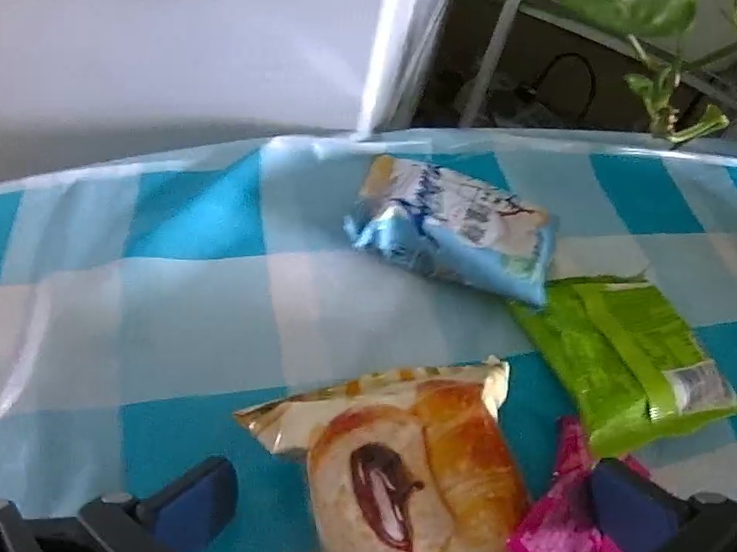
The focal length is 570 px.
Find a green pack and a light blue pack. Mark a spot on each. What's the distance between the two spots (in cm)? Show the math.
Green pack: at (627, 366), depth ~ 17.9 cm
Light blue pack: at (455, 240), depth ~ 19.6 cm
Offset in the image plane ~ 7.1 cm
Depth offset = 19.6 - 17.9 = 1.7 cm
Distance = sqrt(offset in the image plane**2 + depth offset**2) = sqrt(7.1**2 + 1.7**2) = 7.3 cm
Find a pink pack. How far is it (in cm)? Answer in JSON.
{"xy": [564, 534], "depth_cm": 12.4}
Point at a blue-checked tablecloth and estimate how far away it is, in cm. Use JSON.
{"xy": [36, 350], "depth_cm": 16.6}
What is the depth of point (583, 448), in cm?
16.4
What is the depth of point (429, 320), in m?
0.206
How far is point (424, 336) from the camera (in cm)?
20.2
